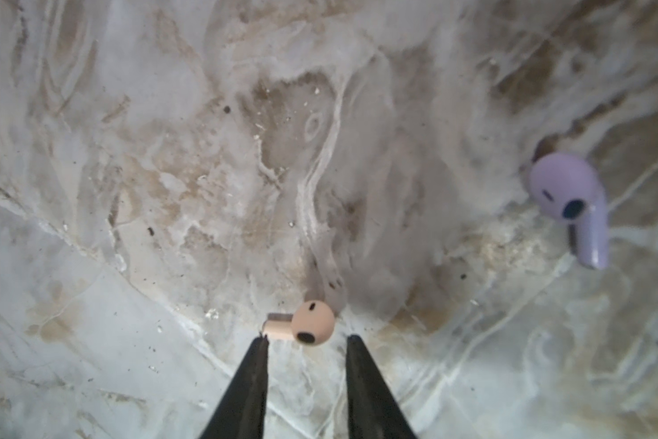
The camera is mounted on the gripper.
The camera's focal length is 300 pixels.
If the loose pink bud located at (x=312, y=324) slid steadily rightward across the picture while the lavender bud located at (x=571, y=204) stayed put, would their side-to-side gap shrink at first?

Yes.

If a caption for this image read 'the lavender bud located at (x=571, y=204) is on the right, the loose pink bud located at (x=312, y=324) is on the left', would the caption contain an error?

No.

